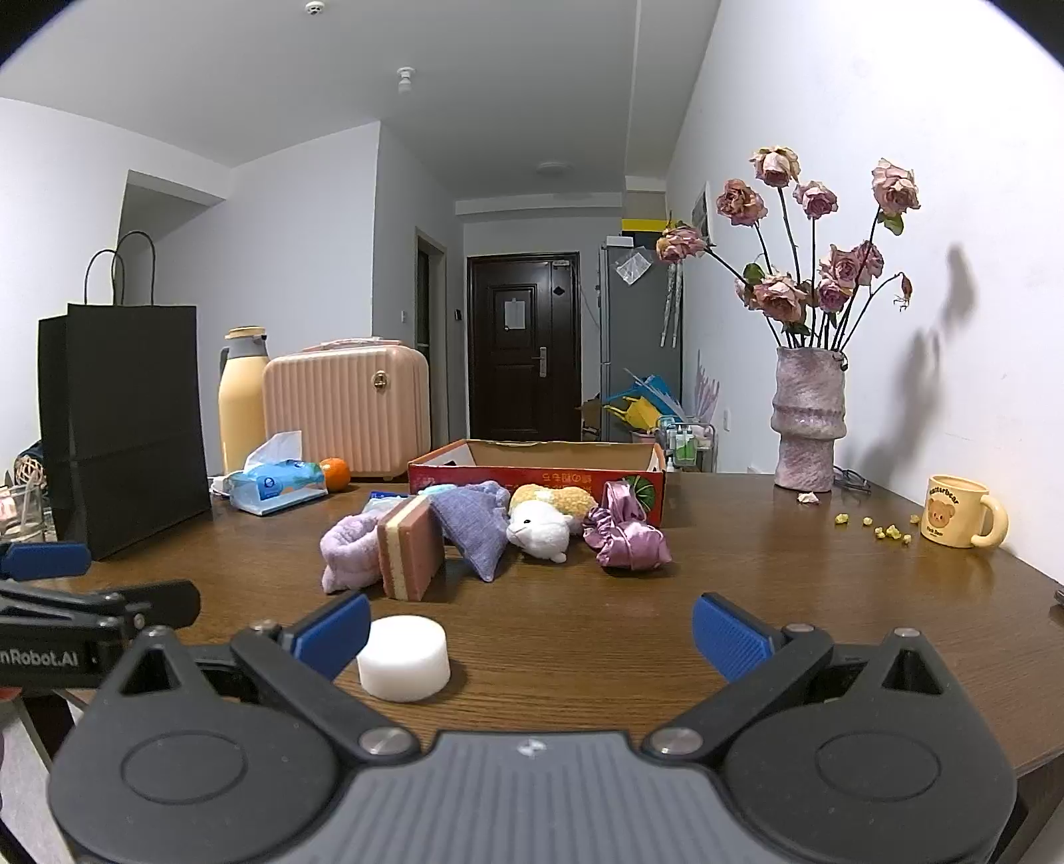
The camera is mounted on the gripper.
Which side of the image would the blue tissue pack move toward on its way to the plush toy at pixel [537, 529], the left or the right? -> right
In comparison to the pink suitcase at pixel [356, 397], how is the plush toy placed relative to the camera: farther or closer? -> closer
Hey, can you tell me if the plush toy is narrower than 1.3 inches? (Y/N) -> N
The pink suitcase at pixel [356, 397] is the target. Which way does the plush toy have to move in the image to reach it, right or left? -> left
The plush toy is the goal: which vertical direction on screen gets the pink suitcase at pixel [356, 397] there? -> down
